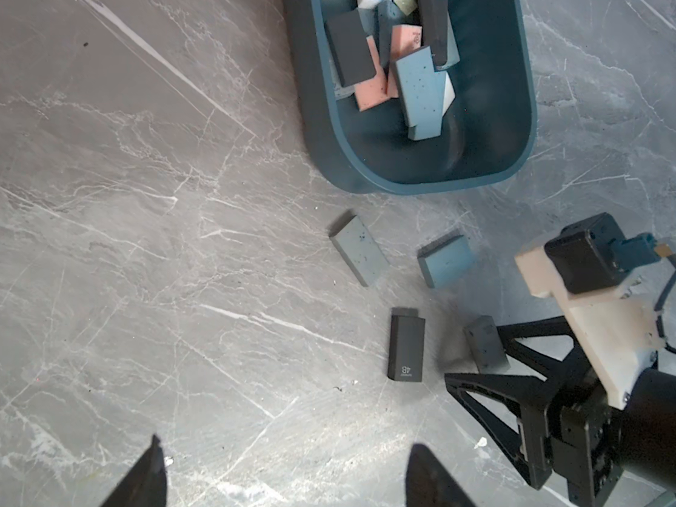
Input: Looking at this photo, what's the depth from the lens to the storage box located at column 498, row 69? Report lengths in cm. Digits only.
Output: 30.5
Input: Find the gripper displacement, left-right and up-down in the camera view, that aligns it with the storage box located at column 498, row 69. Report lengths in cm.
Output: right 15.6, then up 5.5
